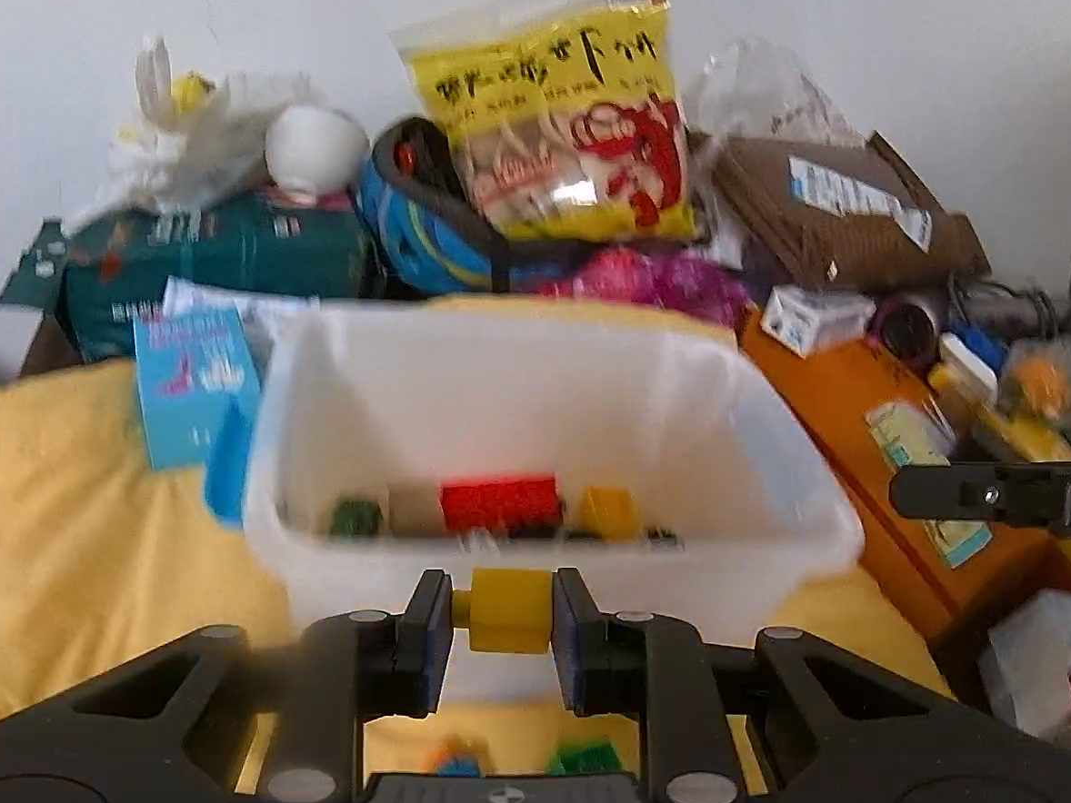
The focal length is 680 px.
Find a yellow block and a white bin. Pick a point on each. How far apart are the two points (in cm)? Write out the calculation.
Yellow block: pixel (507, 602), depth ≈ 14.4 cm
White bin: pixel (375, 397), depth ≈ 38.6 cm
Difference across the image ≈ 9.2 cm
Depth difference = 38.6 - 14.4 = 24.2 cm
Distance = sqrt(difference across the image^2 + depth difference^2) = sqrt(9.2^2 + 24.2^2) = 25.9 cm
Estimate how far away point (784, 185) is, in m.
0.550
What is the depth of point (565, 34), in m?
0.573
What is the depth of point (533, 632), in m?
0.140
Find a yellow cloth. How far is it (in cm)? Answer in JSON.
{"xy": [88, 557], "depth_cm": 33.3}
